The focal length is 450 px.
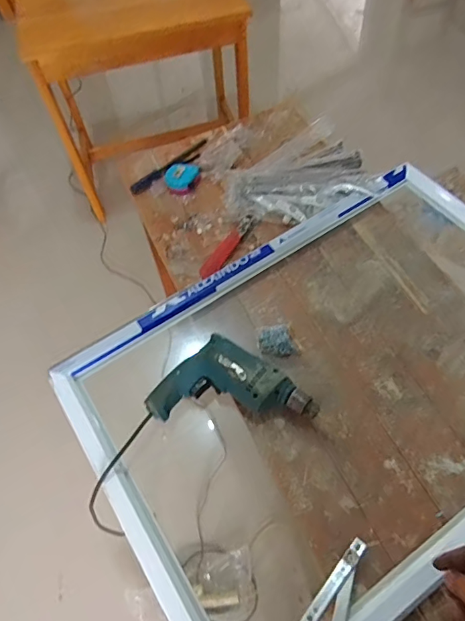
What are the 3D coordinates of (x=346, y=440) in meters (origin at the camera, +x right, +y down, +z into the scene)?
(0.179, 0.206, 0.714)

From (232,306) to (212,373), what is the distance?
0.575 feet

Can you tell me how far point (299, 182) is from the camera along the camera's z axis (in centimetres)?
94.0

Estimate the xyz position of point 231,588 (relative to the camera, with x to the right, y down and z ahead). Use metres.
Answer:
(-0.003, 0.714, 1.161)

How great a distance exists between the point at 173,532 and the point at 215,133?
106.5cm

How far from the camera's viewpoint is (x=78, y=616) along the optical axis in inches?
48.45

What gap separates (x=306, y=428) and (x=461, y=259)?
3.912 ft

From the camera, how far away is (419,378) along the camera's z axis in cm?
75.4

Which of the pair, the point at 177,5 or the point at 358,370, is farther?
the point at 177,5

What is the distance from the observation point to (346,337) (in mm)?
798

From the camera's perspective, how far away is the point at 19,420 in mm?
1911

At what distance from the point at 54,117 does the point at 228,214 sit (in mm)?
827

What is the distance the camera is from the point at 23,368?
1984 mm

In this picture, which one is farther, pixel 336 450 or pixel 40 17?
pixel 40 17

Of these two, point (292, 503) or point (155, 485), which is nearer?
point (292, 503)

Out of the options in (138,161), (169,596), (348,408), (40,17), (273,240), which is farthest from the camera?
(40,17)

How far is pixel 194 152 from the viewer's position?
1.040 m

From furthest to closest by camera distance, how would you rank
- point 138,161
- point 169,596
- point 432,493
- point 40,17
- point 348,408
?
point 40,17 → point 138,161 → point 348,408 → point 432,493 → point 169,596

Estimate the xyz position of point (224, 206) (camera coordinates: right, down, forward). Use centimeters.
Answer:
(-1.8, -22.0, 95.2)

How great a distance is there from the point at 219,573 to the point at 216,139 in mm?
1101

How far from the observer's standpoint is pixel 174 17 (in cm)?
136.8

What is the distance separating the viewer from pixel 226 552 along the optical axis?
123.8 centimetres

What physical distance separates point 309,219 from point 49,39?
0.981 meters
